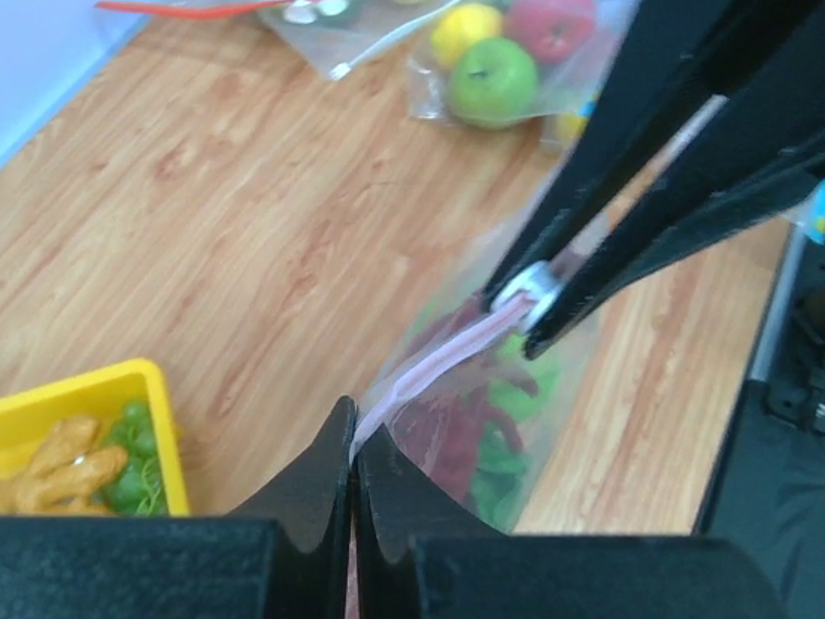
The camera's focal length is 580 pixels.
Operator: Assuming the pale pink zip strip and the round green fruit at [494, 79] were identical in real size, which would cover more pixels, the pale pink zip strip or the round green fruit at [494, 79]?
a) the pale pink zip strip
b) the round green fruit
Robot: a
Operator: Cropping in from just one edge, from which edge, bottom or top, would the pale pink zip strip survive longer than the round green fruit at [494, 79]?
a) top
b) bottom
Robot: a
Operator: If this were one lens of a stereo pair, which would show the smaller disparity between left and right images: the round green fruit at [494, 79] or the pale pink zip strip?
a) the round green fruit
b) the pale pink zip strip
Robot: a
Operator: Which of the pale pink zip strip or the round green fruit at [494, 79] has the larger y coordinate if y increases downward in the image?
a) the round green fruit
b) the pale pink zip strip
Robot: b
